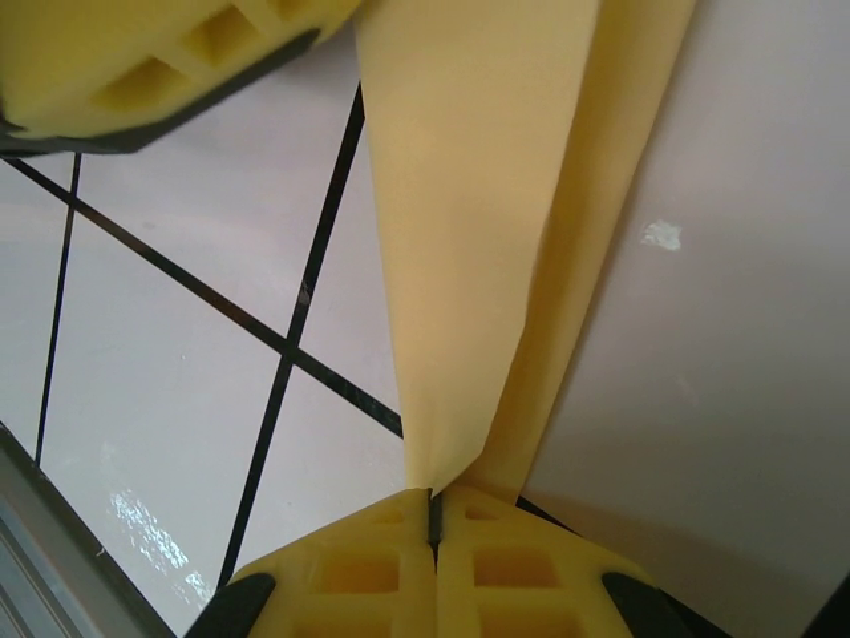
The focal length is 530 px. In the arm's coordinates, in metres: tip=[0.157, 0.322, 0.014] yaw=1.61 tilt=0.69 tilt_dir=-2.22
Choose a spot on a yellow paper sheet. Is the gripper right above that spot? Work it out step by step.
Yellow paper sheet: pixel (473, 83)
Going straight down, the gripper lands at: (448, 510)
Offset right in the picture ≈ 0.010 m
Offset up in the picture ≈ 0.073 m
Picture right, in the arm's axes = (cos(yaw), sin(yaw)) = (cos(1.61), sin(1.61)) = (-0.039, 0.999)
Picture up, in the arm's axes = (-sin(yaw), cos(yaw)) = (-0.999, -0.039)
Move = offset right * picture right + offset up * picture up = 0.010 * (-0.039, 0.999) + 0.073 * (-0.999, -0.039) = (-0.073, 0.007) m
New position = tip + move = (0.157, 0.322) + (-0.073, 0.007) = (0.084, 0.329) m
Distance to move = sqrt((-0.073)^2 + 0.007^2) = 0.073 m
Lined up (within 0.02 m)? 0.073 >= 0.02, so no
